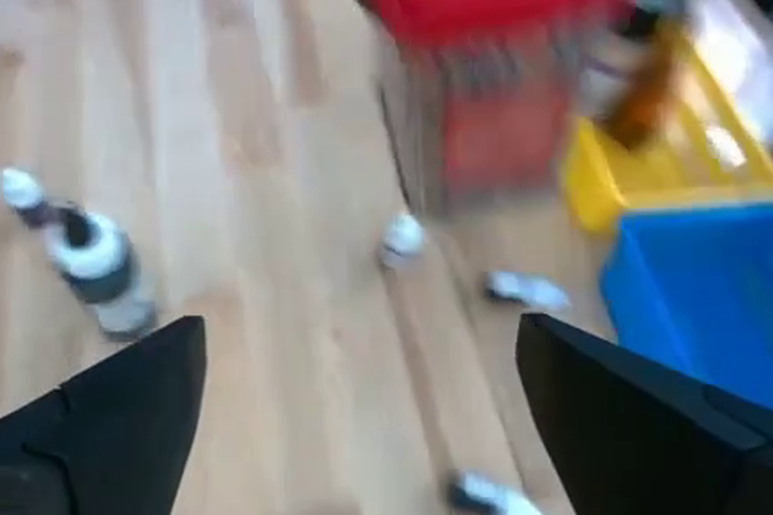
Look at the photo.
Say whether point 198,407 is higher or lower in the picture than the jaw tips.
lower
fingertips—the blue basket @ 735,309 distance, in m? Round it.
0.35 metres
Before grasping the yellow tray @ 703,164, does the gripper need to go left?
no
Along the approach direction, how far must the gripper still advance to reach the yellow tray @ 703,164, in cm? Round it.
29 centimetres
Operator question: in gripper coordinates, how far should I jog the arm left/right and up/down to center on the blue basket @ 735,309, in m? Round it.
right by 0.25 metres, down by 0.11 metres
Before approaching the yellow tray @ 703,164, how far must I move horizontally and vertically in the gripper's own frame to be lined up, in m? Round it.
right by 0.25 metres, down by 0.03 metres
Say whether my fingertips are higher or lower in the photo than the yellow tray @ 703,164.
lower
